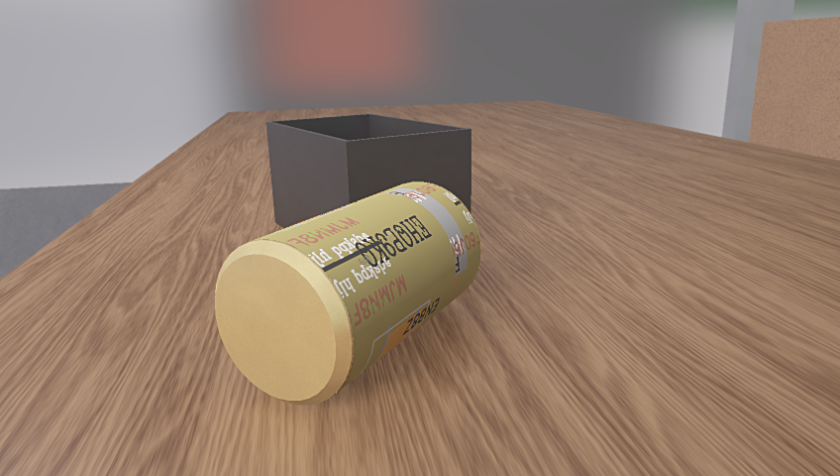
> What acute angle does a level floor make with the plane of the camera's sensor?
73 deg
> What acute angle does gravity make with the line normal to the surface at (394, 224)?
34 deg
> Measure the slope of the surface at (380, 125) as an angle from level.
90 deg
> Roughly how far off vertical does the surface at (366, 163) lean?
0 deg
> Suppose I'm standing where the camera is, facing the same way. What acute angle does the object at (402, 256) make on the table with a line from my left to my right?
61 deg
